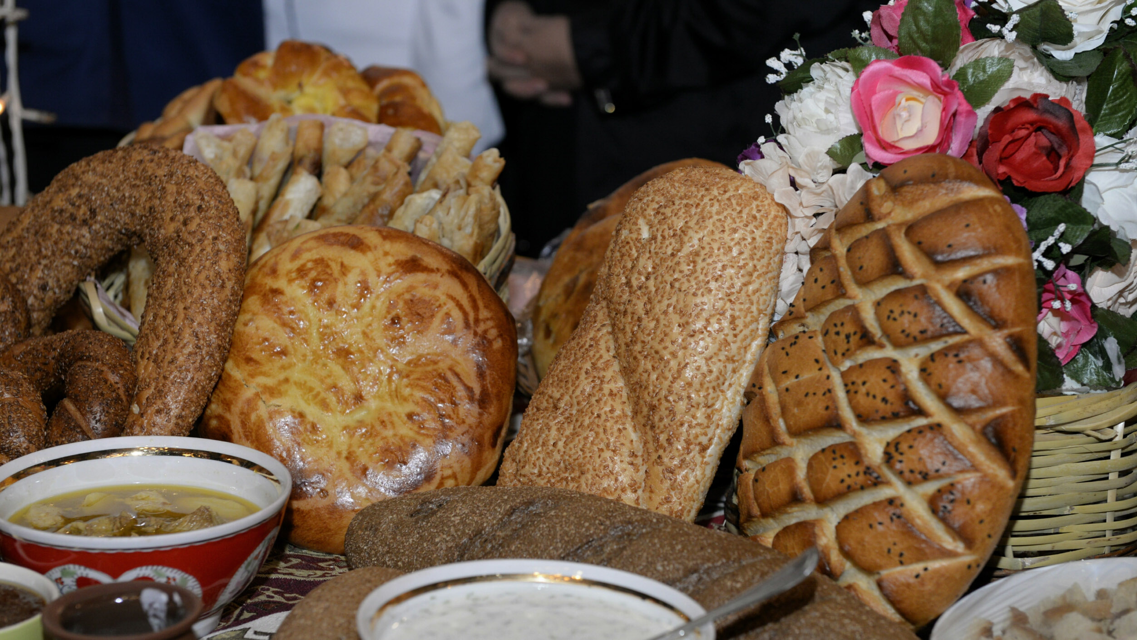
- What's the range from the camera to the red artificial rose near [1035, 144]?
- 79.7cm
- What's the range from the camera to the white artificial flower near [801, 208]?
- 85.1cm
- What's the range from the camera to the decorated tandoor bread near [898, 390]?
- 73.2cm
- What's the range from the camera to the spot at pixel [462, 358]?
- 95.9cm
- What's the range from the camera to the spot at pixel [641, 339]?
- 86.7cm
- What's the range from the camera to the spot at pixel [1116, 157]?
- 85.0cm
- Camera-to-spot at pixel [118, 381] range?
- 90.2cm
